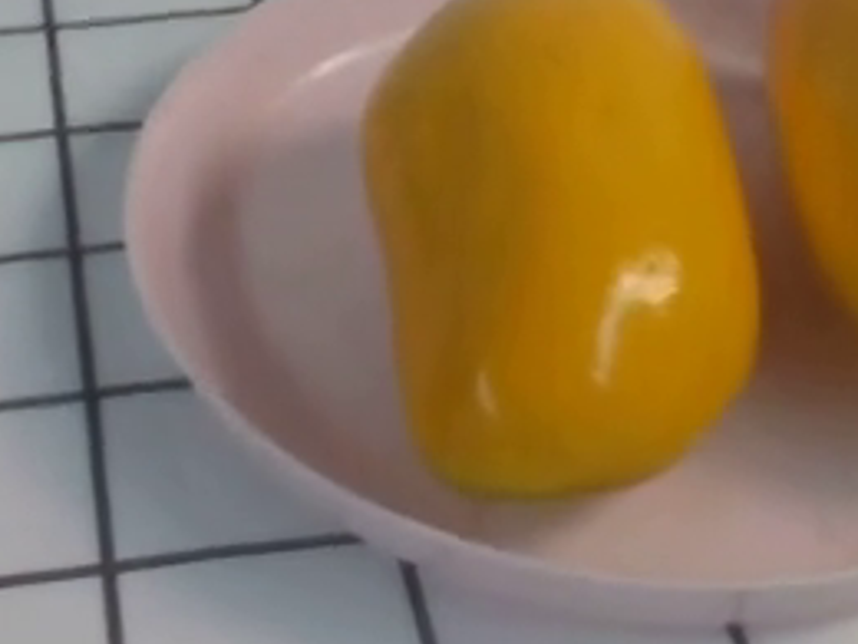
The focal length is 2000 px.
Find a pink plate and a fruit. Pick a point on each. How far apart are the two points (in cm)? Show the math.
Pink plate: pixel (790, 520), depth: about 33.4 cm
Fruit: pixel (556, 186), depth: about 32.4 cm
Difference across the image: about 6.9 cm
Depth difference = 33.4 - 32.4 = 1.0 cm
Distance = sqrt(difference across the image^2 + depth difference^2) = sqrt(6.9^2 + 1.0^2) = 7.0 cm
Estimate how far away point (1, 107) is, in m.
0.437
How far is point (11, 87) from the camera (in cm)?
44.4
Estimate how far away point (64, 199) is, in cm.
41.1
